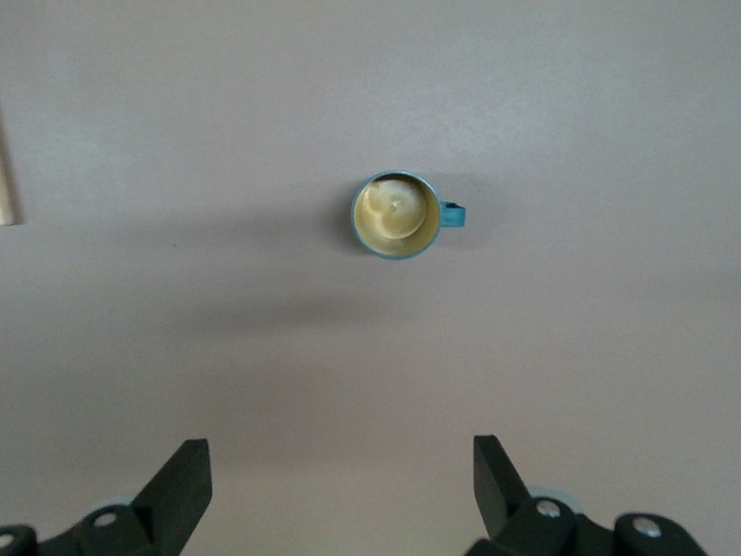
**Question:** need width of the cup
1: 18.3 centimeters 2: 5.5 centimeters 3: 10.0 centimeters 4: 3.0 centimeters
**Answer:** 3

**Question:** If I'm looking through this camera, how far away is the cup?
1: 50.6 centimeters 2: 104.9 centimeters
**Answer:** 1

